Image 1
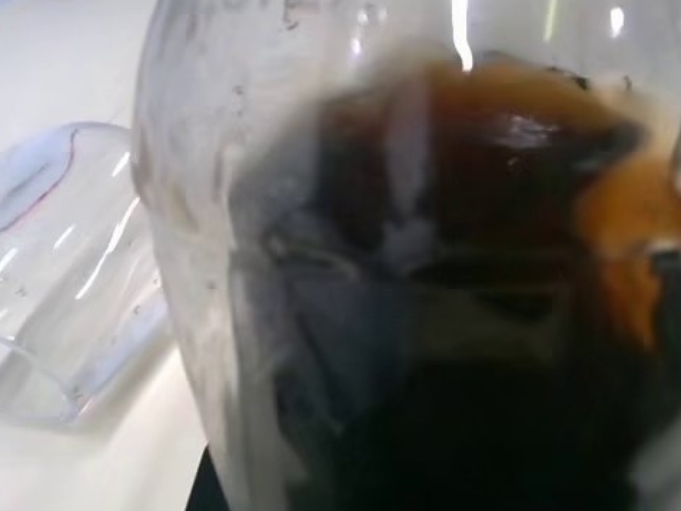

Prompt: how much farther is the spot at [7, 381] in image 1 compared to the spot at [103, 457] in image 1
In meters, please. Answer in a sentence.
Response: Measured from the camera, the spot at [7, 381] in image 1 sits behind the spot at [103, 457] in image 1 by 0.03 metres.

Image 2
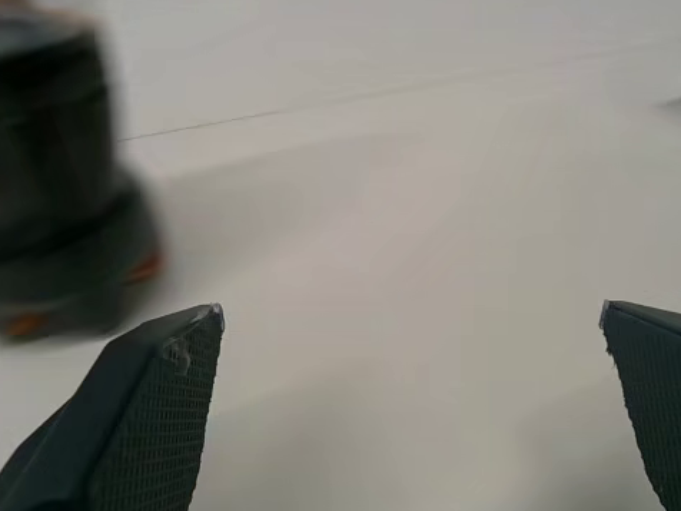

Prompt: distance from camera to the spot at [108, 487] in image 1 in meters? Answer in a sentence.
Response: Measured from the camera, the spot at [108, 487] in image 1 is 0.16 metres away.

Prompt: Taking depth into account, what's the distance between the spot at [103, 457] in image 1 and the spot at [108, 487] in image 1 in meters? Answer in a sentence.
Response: Measured in 3D, the distance from the spot at [103, 457] in image 1 to the spot at [108, 487] in image 1 is 0.01 metres.

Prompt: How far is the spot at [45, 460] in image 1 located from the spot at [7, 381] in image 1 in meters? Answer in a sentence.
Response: The distance separating the spot at [45, 460] in image 1 and the spot at [7, 381] in image 1 is roughly 0.04 metres.

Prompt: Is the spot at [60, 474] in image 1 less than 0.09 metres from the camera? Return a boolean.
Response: false

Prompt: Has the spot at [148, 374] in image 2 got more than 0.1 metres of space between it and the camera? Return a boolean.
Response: false

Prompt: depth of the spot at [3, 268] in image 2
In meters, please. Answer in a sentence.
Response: The spot at [3, 268] in image 2 lies at roughly 0.15 metres from the camera.

